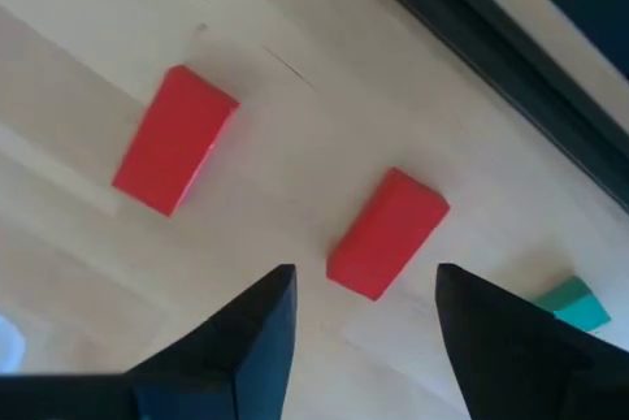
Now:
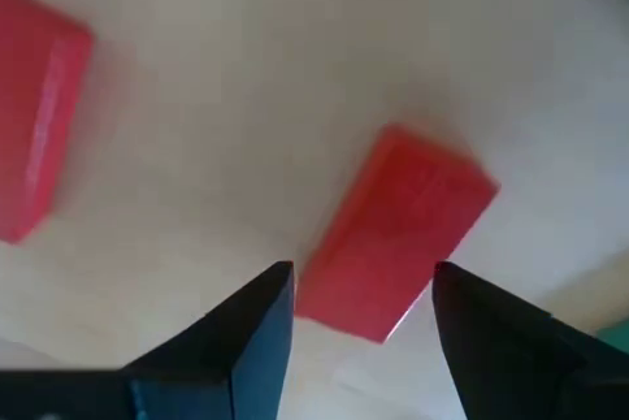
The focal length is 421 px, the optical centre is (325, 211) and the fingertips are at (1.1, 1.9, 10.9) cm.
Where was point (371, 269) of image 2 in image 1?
[375, 249]
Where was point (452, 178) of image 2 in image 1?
[424, 200]
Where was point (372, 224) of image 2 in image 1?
[377, 222]
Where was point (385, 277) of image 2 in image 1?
[383, 254]
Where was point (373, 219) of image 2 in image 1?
[378, 219]
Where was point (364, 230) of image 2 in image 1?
[373, 226]
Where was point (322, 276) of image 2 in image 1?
[344, 254]
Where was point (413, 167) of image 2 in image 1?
[403, 191]
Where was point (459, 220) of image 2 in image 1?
[426, 225]
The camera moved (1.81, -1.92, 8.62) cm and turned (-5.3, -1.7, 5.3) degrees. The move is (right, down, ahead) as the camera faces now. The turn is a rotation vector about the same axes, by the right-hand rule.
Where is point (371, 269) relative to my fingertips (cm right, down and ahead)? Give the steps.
Match in image 1: (375, 249)
Lens distortion: small
With the camera's turn undone = (375, 249) rotated by (5.3, 1.7, -5.3) degrees = (389, 205)
Disparity in y = 205 - 269 = -64 px
Pixels from centre = 205 - 211 = -6 px
Depth = (focal length × move down - pixels from centre × move ahead) / disparity = (421 × (-1.92) - (-6) × 8.62) / (-64) = (-808.32 - (-51.72)) / (-64) = -756.6 / (-64) = 11.8 cm
Right of the camera = (x - centre x) × depth / focal length = (371 - 325) × 11.8 / 421 = 1.3 cm
Down from the camera = (y - centre y) × depth / focal length = (269 - 211) × 11.8 / 421 = 1.6 cm
From the fingertips = (right, down, depth) - fingertips = (1.3, 1.6, 11.8) - (1.1, 1.9, 10.9) = (0.2, -0.3, 0.9) cm
Between the fingers? maybe
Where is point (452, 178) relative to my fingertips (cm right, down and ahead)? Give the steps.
Match in image 1: (424, 200)
Lens distortion: small
With the camera's turn undone = (424, 200) rotated by (5.3, 1.7, -5.3) degrees = (435, 151)
Disparity in y = 151 - 178 = -27 px
Pixels from centre = 151 - 211 = -60 px
Depth = (focal length × move down - pixels from centre × move ahead) / disparity = (421 × (-1.92) - (-60) × 8.62) / (-27) = (-808.32 - (-517.2)) / (-27) = -291.12 / (-27) = 10.8 cm
Right of the camera = (x - centre x) × depth / focal length = (452 - 325) × 10.8 / 421 = 3.3 cm
Down from the camera = (y - centre y) × depth / focal length = (178 - 211) × 10.8 / 421 = -0.8 cm
From the fingertips = (right, down, depth) - fingertips = (3.3, -0.8, 10.8) - (1.1, 1.9, 10.9) = (2.2, -2.7, -0.1) cm
Between the fingers? no
